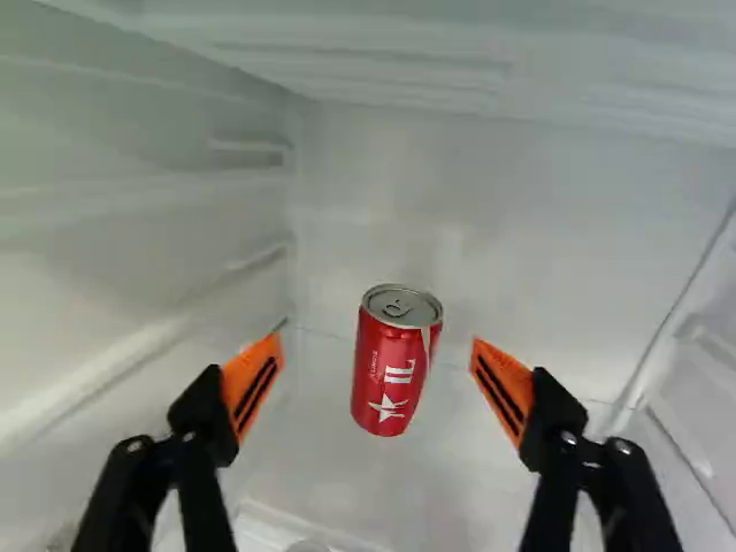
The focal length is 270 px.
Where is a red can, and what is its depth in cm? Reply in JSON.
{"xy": [399, 319], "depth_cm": 16.9}
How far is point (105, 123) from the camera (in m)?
0.117
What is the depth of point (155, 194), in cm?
14.6
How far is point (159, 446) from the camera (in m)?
0.101
